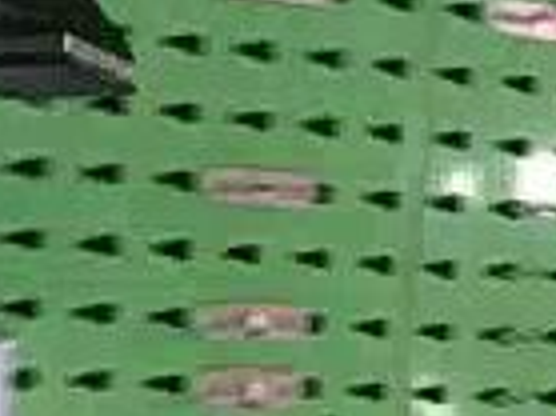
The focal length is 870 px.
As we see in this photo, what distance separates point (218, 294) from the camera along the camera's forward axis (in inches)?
26.16

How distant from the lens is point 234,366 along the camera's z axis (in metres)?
0.664

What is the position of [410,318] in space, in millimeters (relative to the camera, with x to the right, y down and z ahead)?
(102, 85, 663)

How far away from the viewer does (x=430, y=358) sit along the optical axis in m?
0.663

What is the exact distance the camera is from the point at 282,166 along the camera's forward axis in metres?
0.664

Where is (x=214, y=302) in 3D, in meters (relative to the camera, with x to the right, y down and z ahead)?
(-0.044, 0.070, 0.664)

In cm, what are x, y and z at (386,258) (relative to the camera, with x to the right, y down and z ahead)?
(8.5, 3.9, 67.7)

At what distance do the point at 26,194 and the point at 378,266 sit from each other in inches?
9.96

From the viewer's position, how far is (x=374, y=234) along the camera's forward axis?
663 millimetres

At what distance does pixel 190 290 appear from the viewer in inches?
26.15

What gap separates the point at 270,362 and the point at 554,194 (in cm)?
25.6

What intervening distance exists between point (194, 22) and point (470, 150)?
0.721ft

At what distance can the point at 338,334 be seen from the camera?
664 millimetres

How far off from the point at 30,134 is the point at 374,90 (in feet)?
0.793

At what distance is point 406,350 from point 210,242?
6.58 inches

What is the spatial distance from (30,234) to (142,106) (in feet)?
0.401

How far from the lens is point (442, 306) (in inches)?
26.07

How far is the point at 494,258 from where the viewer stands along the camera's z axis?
0.660 meters
